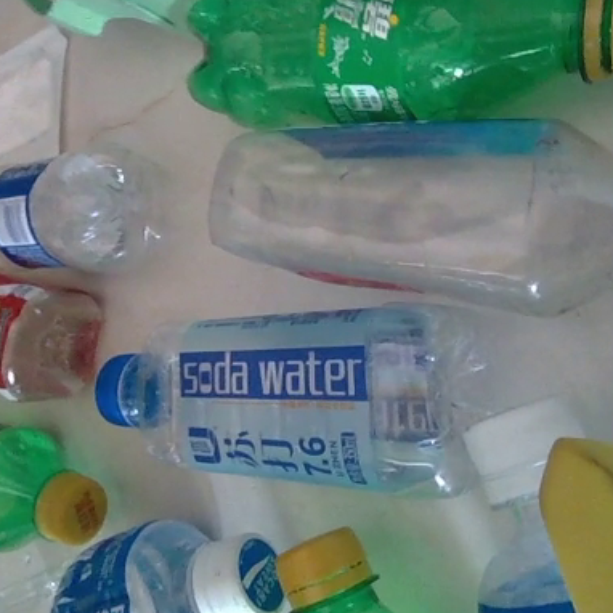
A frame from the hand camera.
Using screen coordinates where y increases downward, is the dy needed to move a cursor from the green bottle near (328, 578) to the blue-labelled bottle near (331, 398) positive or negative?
Negative

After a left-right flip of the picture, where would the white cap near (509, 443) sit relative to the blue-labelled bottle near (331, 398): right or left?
Left

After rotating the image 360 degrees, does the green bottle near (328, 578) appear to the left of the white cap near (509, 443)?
Yes

